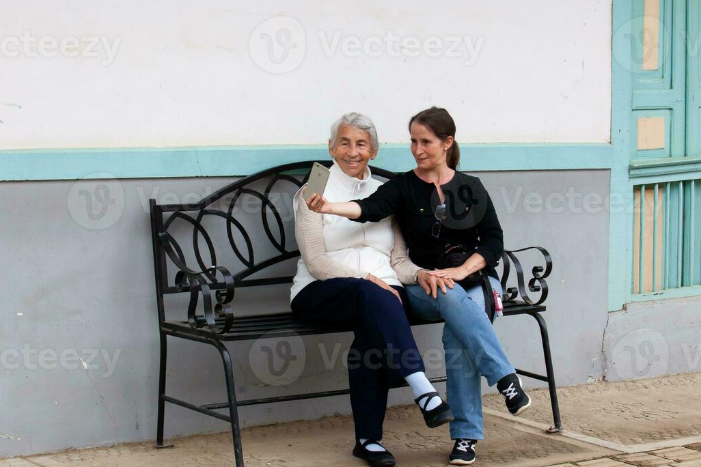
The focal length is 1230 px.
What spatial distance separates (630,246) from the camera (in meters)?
7.18

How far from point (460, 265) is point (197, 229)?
1.23 m

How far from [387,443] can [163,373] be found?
1100mm

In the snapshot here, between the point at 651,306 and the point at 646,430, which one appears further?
the point at 651,306

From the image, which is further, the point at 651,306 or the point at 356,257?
the point at 651,306

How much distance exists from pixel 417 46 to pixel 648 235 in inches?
79.4

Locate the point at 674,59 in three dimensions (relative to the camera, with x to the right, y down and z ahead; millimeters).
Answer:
(1936, -1045, 7381)

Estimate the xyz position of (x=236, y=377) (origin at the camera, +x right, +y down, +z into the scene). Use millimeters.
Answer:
(-553, 699, 5961)

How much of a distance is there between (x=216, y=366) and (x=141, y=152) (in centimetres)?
110

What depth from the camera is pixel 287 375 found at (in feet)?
20.0

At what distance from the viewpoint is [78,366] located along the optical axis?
5512mm

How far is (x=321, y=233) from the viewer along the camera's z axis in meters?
5.62

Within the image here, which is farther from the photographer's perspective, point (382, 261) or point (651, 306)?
point (651, 306)

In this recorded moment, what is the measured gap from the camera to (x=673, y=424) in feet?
20.4

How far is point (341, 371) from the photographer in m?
6.26

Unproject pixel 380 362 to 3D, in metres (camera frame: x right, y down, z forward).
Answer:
(0.13, 0.56, 5.35)

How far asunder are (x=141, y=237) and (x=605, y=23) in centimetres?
299

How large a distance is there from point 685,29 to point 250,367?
11.3 ft

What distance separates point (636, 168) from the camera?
7178 millimetres

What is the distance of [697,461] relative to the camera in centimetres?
552

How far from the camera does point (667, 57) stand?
7.35 m
